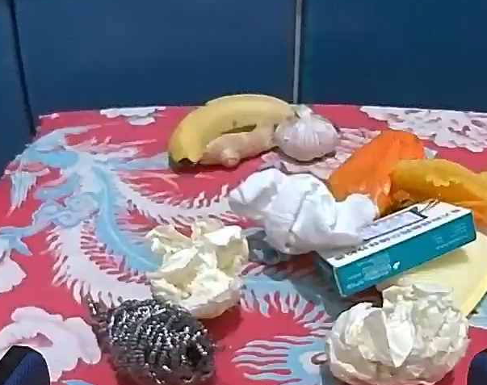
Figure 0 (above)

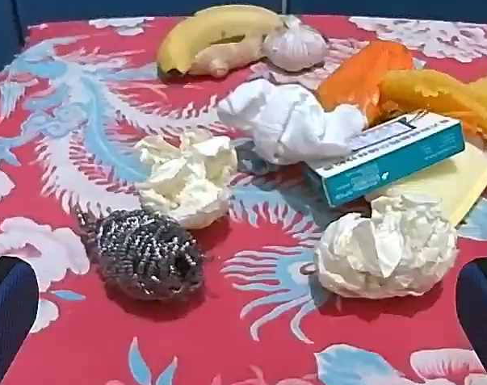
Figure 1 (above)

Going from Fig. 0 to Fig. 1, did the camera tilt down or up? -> Down
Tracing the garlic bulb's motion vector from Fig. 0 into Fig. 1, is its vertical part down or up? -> Up
